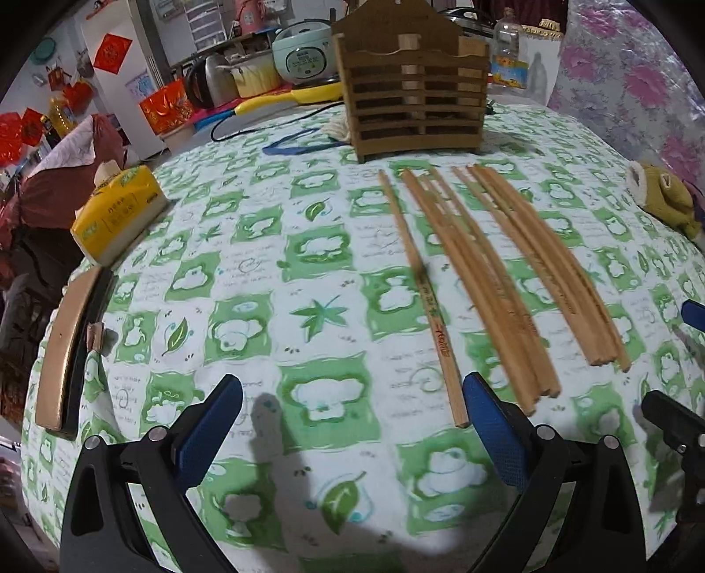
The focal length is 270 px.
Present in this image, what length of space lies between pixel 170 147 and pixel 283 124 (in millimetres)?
1688

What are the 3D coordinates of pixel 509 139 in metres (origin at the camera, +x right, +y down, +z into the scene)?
(0.206, -0.214, 0.270)

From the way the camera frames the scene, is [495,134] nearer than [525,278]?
No

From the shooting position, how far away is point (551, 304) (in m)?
0.132

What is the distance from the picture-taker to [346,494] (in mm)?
91

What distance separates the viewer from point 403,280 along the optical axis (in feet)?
0.506

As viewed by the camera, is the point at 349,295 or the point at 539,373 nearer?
the point at 539,373

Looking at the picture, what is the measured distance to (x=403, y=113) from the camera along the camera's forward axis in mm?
216

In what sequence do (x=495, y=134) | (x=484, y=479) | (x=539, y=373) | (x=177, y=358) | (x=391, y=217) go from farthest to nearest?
(x=495, y=134)
(x=391, y=217)
(x=177, y=358)
(x=539, y=373)
(x=484, y=479)

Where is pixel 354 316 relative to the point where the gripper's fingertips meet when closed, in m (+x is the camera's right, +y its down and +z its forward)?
(0.000, -0.026, 0.013)

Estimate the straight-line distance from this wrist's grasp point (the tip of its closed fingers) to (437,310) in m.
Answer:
0.054

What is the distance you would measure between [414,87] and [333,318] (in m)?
0.223

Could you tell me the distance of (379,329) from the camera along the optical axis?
0.137 meters

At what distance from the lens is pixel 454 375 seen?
0.386 feet

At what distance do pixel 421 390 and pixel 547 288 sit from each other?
0.105m

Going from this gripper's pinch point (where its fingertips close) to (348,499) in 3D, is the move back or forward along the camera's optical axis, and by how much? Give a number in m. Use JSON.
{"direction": "back", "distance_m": 0.041}

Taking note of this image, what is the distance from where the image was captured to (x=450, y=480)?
8.9 centimetres

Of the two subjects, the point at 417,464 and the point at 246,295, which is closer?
the point at 417,464

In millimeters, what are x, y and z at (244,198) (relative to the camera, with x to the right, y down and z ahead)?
(-105, -97, 231)

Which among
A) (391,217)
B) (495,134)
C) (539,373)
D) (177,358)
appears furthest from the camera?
(495,134)

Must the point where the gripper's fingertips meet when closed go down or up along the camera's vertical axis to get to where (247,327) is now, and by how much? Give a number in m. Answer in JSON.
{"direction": "up", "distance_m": 0.019}

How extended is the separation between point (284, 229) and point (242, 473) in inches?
6.42

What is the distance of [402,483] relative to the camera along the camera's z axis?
3.60 inches

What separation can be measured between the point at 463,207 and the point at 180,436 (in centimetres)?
21.8

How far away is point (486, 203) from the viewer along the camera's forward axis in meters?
0.190

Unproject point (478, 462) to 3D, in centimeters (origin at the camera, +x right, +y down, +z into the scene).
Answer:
(5.3, 6.9, 9.2)

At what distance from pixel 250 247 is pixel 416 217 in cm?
12.3
